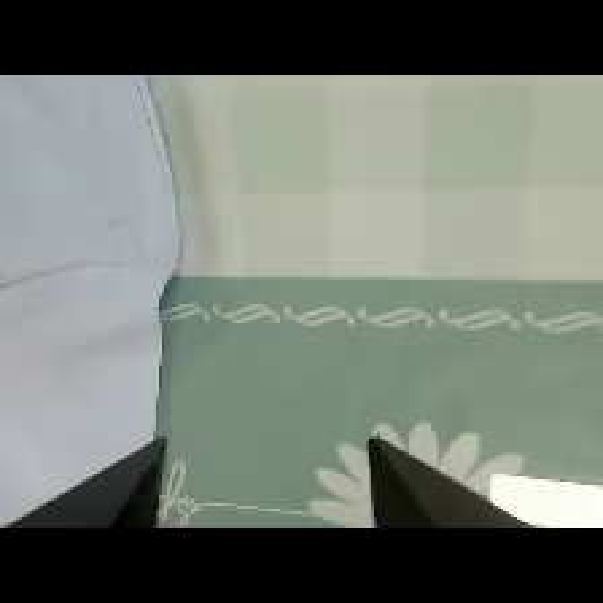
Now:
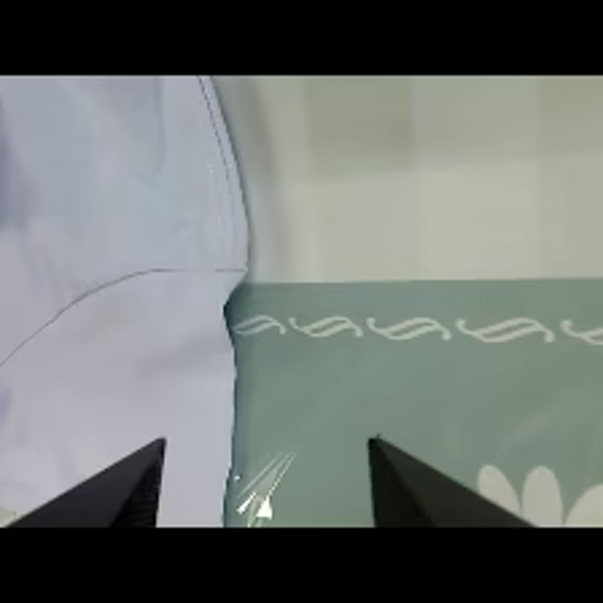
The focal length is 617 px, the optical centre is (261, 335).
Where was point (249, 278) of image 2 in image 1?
[178, 272]
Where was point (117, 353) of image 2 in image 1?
[37, 339]
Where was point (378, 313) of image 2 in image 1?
[293, 302]
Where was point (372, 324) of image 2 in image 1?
[288, 312]
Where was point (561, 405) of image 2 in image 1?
[436, 375]
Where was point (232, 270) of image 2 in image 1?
[161, 263]
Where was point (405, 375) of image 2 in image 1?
[315, 354]
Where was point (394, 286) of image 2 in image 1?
[308, 281]
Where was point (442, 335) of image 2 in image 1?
[347, 321]
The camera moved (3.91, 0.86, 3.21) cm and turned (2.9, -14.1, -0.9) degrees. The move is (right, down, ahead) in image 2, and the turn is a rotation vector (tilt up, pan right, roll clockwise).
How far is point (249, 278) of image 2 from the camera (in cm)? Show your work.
Match in image 1: (178, 272)
Lens distortion: small
Without the rotation = (178, 272) rotated by (-2.9, 14.1, 0.9) degrees = (331, 304)
Shift in x = 331 - 249 = 82 px
Pixels from centre = 331 - 261 = 70 px
Depth = (focal length * move right - pixels from centre * move ahead) / shift = (617 * 3.91 - 70 * 3.21) / 82 = (2412.47 - 224.7) / 82 = 2187.77 / 82 = 26.7 cm
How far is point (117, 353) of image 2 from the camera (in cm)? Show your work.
Match in image 1: (37, 339)
Lens distortion: small
Without the rotation = (37, 339) rotated by (-2.9, 14.1, 0.9) degrees = (197, 367)
Shift in x = 197 - 117 = 80 px
Pixels from centre = 197 - 261 = -64 px
Depth = (focal length * move right - pixels from centre * move ahead) / shift = (617 * 3.91 - (-64) * 3.21) / 80 = (2412.47 - (-205.44)) / 80 = 2617.91 / 80 = 32.7 cm
